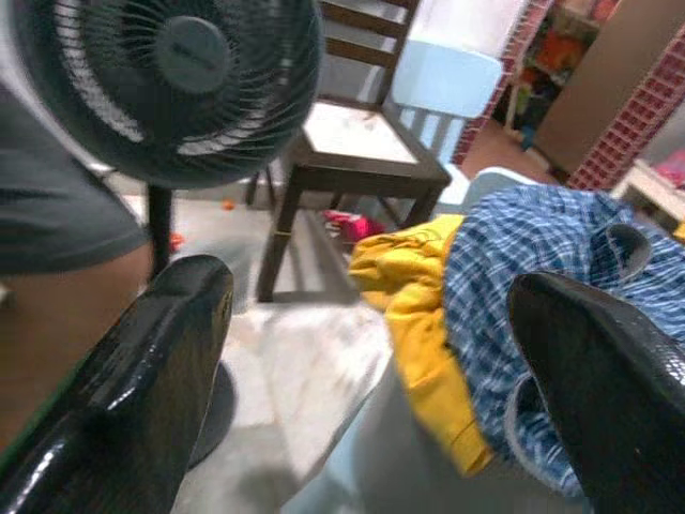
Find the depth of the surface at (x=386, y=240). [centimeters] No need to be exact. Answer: 48
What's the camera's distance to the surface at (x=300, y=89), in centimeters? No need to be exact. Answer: 44
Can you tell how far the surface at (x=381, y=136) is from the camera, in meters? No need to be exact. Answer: 1.10
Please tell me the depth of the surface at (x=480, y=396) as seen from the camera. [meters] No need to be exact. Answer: 0.32
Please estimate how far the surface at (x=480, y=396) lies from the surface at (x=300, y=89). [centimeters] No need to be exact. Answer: 33
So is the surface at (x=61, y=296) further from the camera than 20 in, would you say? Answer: No.
